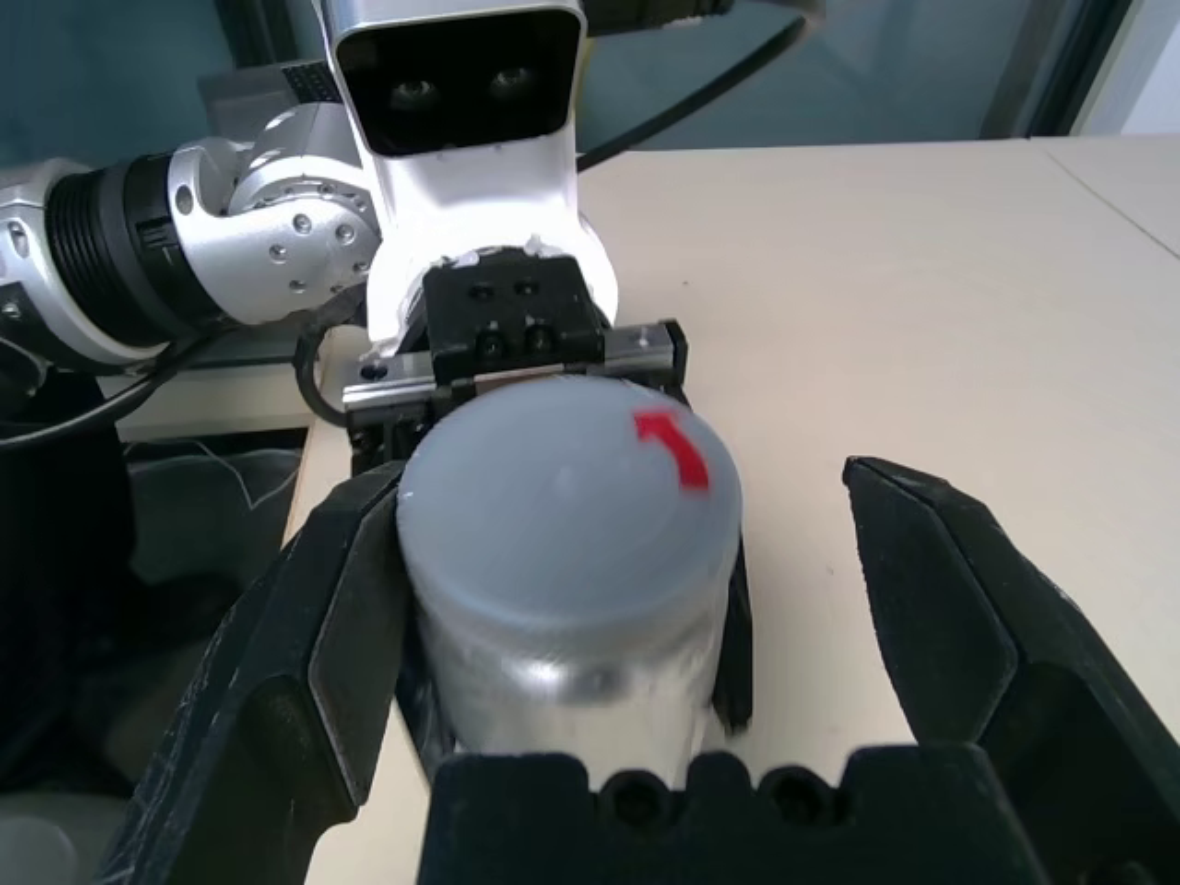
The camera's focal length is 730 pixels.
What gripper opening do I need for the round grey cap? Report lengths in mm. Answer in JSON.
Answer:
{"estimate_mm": 53}
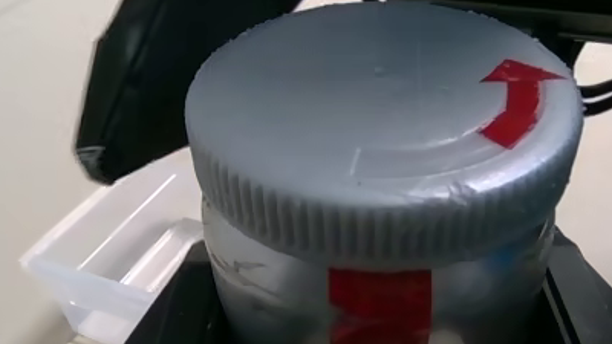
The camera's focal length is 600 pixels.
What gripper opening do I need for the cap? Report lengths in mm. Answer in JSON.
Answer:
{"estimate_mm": 49}
